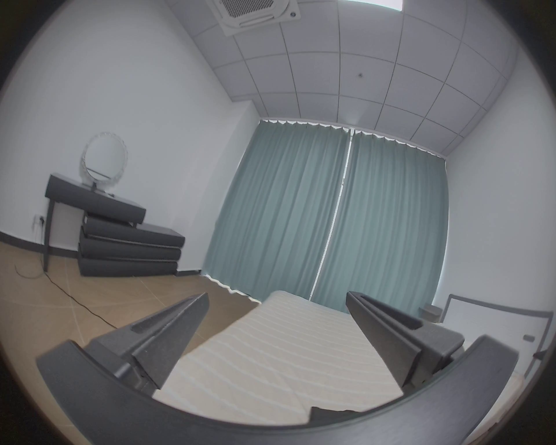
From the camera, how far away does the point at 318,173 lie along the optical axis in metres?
1.982

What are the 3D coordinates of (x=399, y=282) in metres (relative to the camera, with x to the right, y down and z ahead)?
(1.484, 0.724, 1.447)

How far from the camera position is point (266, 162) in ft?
7.400

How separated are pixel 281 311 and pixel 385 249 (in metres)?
1.435

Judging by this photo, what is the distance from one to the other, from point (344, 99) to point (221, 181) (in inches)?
82.33

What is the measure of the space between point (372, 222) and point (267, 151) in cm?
187.1

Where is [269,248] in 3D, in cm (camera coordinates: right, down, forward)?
(-10.3, 33.8, 196.1)

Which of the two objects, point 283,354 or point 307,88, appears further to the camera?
point 307,88

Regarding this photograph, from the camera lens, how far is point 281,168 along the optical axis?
215.7 centimetres

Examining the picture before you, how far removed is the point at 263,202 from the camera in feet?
6.962

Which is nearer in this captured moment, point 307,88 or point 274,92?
point 307,88

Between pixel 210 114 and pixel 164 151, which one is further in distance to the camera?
pixel 210 114

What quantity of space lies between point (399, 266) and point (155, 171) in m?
3.207

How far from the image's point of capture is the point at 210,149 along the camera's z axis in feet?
6.564

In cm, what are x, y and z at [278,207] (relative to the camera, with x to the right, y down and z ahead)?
(1.6, -20.6, 204.5)

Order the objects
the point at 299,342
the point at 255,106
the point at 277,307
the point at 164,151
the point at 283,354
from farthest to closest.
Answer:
the point at 255,106 > the point at 164,151 > the point at 277,307 > the point at 299,342 > the point at 283,354

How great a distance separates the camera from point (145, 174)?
136.8 cm

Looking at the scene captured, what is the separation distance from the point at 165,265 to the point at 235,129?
2.136 meters

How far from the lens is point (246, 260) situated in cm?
201.9

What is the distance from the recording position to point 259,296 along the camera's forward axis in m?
1.862

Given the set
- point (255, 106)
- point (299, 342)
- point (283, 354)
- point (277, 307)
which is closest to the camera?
point (283, 354)

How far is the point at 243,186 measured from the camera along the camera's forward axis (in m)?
2.267

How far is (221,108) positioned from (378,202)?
277.6 centimetres
